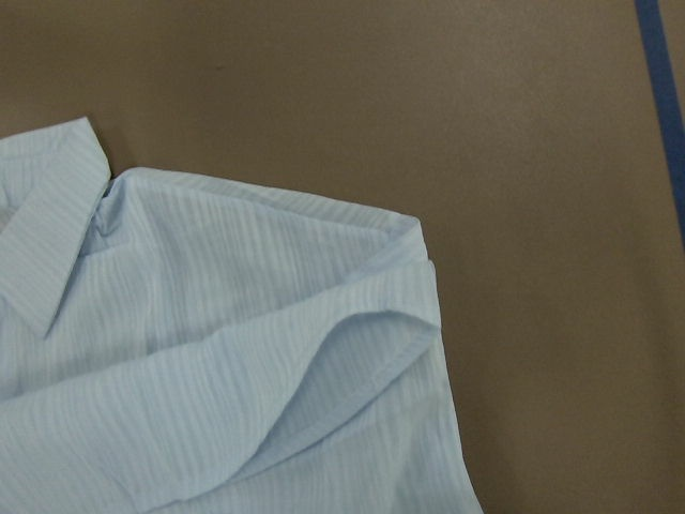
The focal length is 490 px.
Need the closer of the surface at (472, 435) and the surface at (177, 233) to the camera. The surface at (472, 435)
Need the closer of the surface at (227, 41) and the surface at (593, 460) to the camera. The surface at (593, 460)
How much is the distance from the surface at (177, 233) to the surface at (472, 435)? Roughly 18.0 cm
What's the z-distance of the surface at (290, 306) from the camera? Roughly 24.8 cm
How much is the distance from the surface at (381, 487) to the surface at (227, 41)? Roughly 24.4 cm
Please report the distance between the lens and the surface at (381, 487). Roughly 22.8 cm
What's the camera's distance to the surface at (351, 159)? Roughly 25.3 cm
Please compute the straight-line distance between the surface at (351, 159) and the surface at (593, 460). Roughly 18.0 cm
